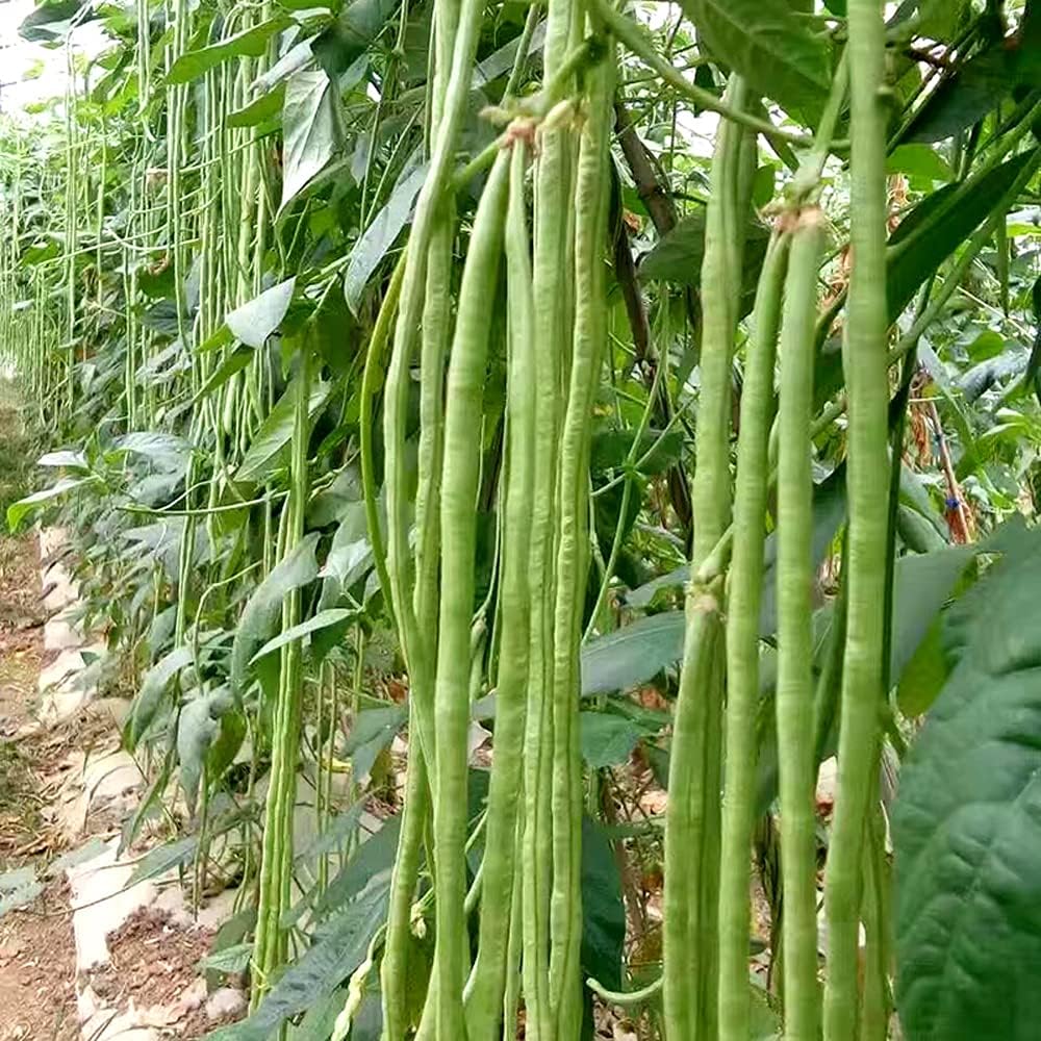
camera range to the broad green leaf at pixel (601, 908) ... 114.7 cm
